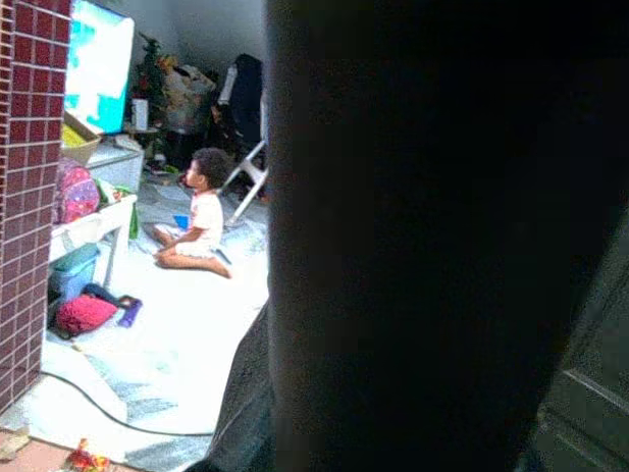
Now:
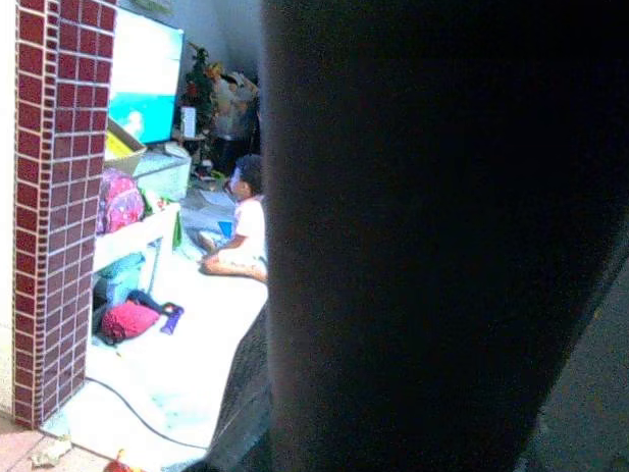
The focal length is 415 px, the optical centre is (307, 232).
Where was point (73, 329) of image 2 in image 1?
[29, 322]
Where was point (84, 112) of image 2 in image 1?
[40, 97]
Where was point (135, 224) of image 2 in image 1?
[90, 215]
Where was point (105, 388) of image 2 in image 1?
[62, 382]
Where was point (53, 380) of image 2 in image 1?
[7, 375]
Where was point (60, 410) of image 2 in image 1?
[15, 405]
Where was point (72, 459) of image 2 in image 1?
[31, 452]
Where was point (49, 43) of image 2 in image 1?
[3, 24]
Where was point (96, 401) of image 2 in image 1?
[53, 394]
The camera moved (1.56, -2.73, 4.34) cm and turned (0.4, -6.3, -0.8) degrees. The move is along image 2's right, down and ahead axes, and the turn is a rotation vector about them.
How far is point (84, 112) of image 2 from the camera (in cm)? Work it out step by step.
Match in image 1: (40, 97)
Lens distortion: small
Corrected for the turn = (40, 97) rotated by (-0.4, 6.3, 0.8) degrees = (103, 105)
Parallax in x = 103 - 84 = 19 px
Pixels from centre = 103 - 307 = -204 px
Depth = (focal length * move right - pixels from centre * move ahead) / parallax = (415 * 1.56 - (-204) * 4.34) / 19 = (647.4 - (-885.36)) / 19 = 1532.76 / 19 = 80.7 cm
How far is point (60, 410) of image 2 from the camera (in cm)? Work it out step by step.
Match in image 1: (15, 405)
Lens distortion: small
Corrected for the turn = (15, 405) rotated by (-0.4, 6.3, 0.8) degrees = (76, 393)
Parallax in y = 393 - 410 = -17 px
Pixels from centre = 393 - 232 = 161 px
Depth = (focal length * move down - pixels from centre * move ahead) / parallax = (415 * (-2.73) - 161 * 4.34) / (-17) = (-1132.95 - 698.74) / (-17) = -1831.69 / (-17) = 107.7 cm
